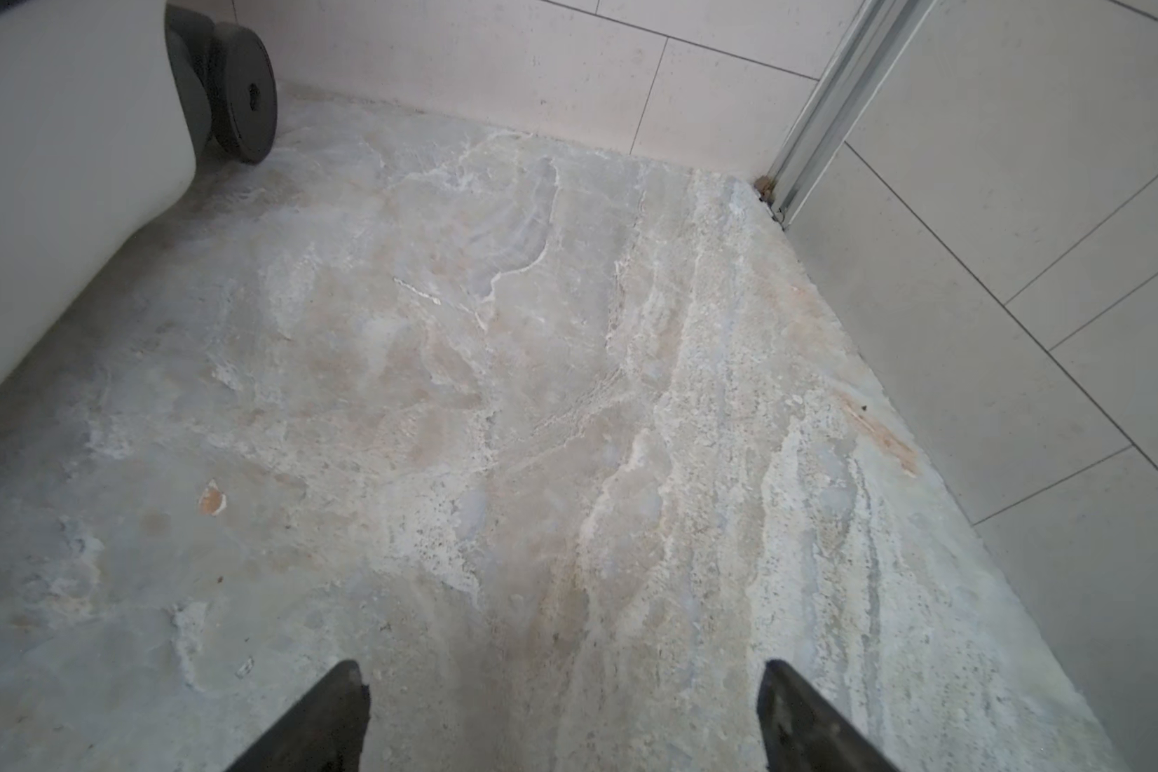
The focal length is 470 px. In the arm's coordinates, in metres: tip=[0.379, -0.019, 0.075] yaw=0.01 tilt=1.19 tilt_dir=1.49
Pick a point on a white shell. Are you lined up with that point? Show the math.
White shell: pixel (214, 500)
Going straight down, the gripper lands at: (498, 746)
Gap right in the picture ≈ -0.102 m
Gap up in the picture ≈ 0.063 m
Picture right, in the arm's axes = (cos(yaw), sin(yaw)) = (cos(0.01), sin(0.01)) = (1.000, 0.010)
Picture up, in the arm's axes = (-sin(yaw), cos(yaw)) = (-0.010, 1.000)
Move = gap right * picture right + gap up * picture up = -0.102 * (1.000, 0.010) + 0.063 * (-0.010, 1.000) = (-0.103, 0.062) m
New position = tip + move = (0.379, -0.019) + (-0.103, 0.062) = (0.276, 0.043) m
Distance to move = sqrt((-0.103)^2 + 0.062^2) = 0.120 m
Lined up (within 0.02 m)? 0.120 >= 0.02, so no
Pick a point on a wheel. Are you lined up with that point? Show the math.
Wheel: pixel (247, 104)
Going straight down, the gripper lands at: (498, 746)
Gap right in the picture ≈ -0.155 m
Gap up in the picture ≈ 0.256 m
Picture right, in the arm's axes = (cos(yaw), sin(yaw)) = (cos(0.01), sin(0.01)) = (1.000, 0.010)
Picture up, in the arm's axes = (-sin(yaw), cos(yaw)) = (-0.010, 1.000)
Move = gap right * picture right + gap up * picture up = -0.155 * (1.000, 0.010) + 0.256 * (-0.010, 1.000) = (-0.158, 0.254) m
New position = tip + move = (0.379, -0.019) + (-0.158, 0.254) = (0.221, 0.235) m
Distance to move = sqrt((-0.158)^2 + 0.254^2) = 0.299 m
Lined up (within 0.02 m)? 0.299 >= 0.02, so no
